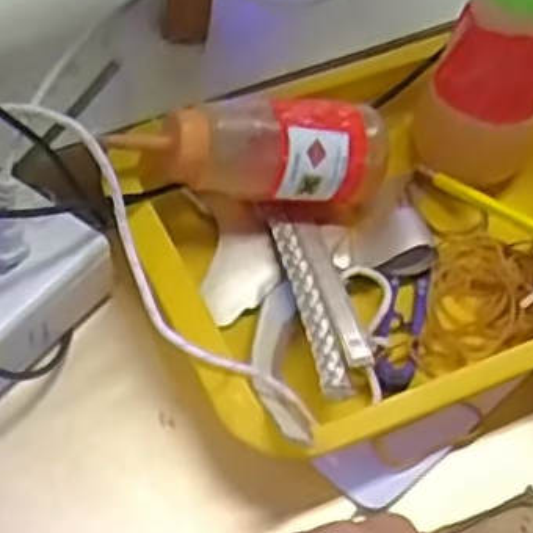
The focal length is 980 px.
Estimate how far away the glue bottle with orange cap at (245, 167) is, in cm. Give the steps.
Endpoints: (107, 137), (385, 167)
Actual size ≈ 14.0 cm
Size in pixels = √((385 − 107)² + (167 − 137)²) = 280 px
Depth = focal length × actual size ÷ size in pixels = 980 × 14.0 ÷ 280 = 49.0 cm
